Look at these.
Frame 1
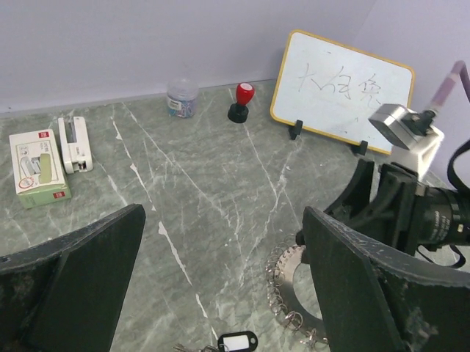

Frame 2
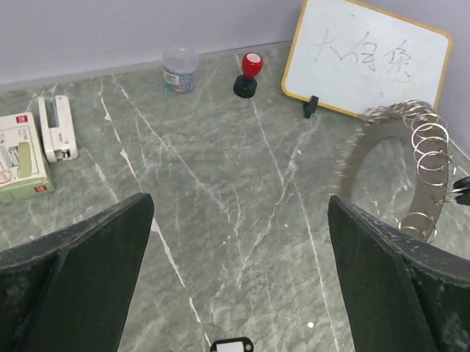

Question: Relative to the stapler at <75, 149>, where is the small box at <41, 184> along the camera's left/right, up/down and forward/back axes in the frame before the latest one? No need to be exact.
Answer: left: 11 mm, then down: 50 mm, then back: 59 mm

